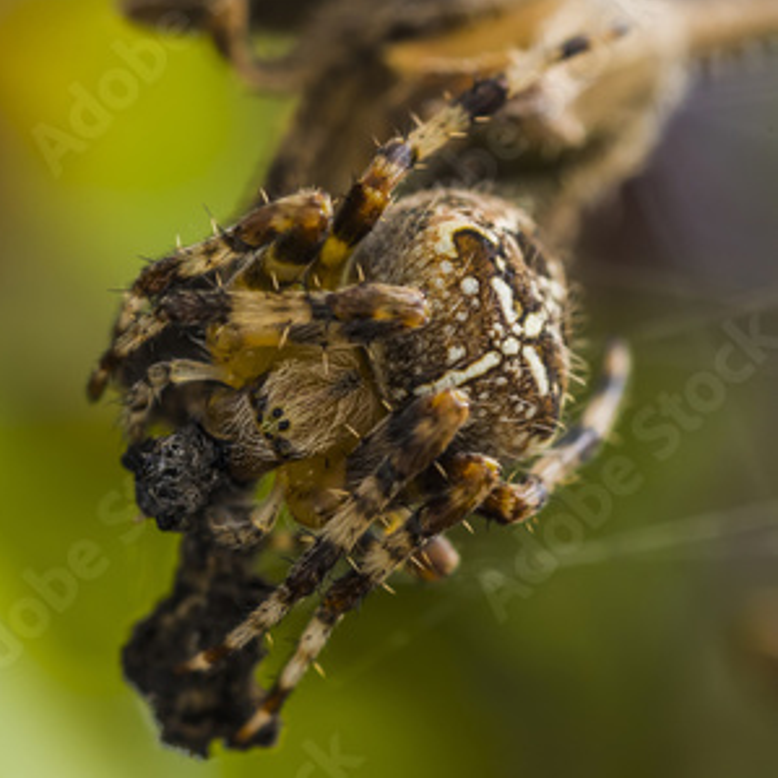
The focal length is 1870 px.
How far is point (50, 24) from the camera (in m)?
0.085
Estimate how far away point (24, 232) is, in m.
0.082
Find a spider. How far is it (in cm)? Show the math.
Position in the image: (368, 370)
Opposite edges: (186, 667), (576, 37)
Apparent span = sqrt((576 - 186)^2 + (667 - 37)^2) = 741 px
Real span ≈ 2.6 cm
Depth = focal length * real span / apparent span = 1870 * 2.6 / 741 = 6.6 cm
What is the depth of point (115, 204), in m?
0.084
